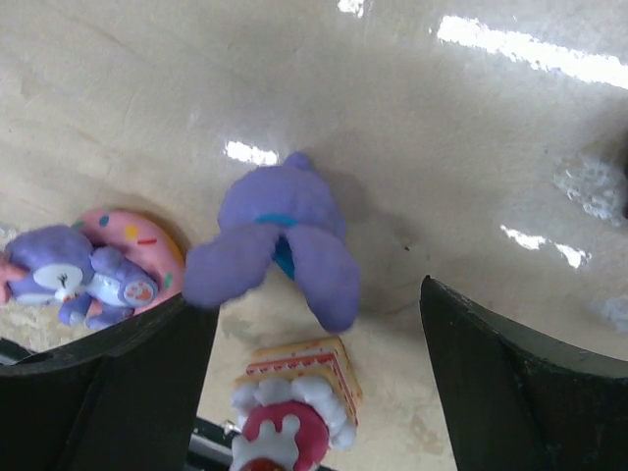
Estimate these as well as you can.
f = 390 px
### From the wrist camera, does the purple bunny located at x=71, y=274 show up left or right of the gripper?
(a) left
(b) right
(a) left

### What depth would a depth sensor at the camera report for the purple bunny located at x=71, y=274?
(a) 0.294 m
(b) 0.148 m
(b) 0.148 m

